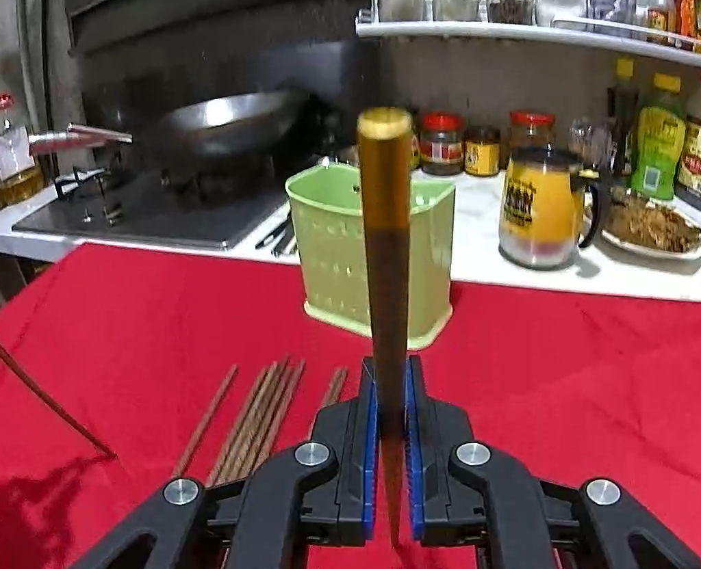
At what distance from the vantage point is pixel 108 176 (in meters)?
0.89

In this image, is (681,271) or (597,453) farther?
(681,271)

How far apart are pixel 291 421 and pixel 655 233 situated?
1.685ft

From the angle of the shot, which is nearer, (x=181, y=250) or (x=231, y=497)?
(x=231, y=497)

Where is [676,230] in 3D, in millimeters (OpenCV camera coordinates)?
(460, -73, 465)

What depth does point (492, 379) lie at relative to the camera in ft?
1.09

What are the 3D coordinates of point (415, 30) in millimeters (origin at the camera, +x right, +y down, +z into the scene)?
(96, -408, 583)

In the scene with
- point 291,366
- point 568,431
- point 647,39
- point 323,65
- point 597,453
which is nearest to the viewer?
point 597,453

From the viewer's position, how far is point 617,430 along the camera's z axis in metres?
0.26

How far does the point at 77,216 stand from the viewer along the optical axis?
29.50 inches

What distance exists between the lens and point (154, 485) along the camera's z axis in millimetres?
266

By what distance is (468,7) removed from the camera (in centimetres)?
56.9

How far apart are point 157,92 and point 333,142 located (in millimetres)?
504

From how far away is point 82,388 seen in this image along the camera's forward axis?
35.1 cm

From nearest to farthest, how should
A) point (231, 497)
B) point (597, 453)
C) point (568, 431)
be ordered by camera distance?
1. point (231, 497)
2. point (597, 453)
3. point (568, 431)

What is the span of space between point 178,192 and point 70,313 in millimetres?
384

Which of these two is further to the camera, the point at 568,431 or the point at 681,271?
the point at 681,271

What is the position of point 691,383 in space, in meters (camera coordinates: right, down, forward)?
(0.301, 0.094, 0.279)

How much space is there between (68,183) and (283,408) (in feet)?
2.88

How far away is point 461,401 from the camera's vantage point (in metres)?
0.32

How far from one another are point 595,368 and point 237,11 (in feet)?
3.03

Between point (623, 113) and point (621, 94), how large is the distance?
1.45 inches

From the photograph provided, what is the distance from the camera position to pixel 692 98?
53.4 centimetres
